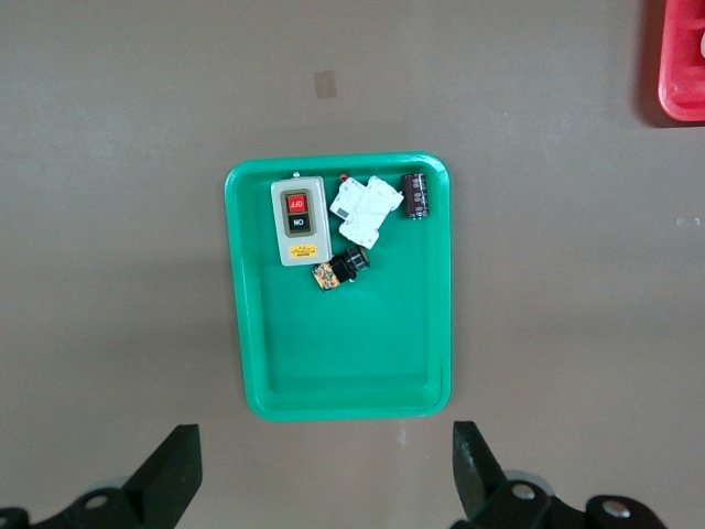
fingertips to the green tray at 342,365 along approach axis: 40 centimetres
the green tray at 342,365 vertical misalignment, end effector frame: 10 centimetres down
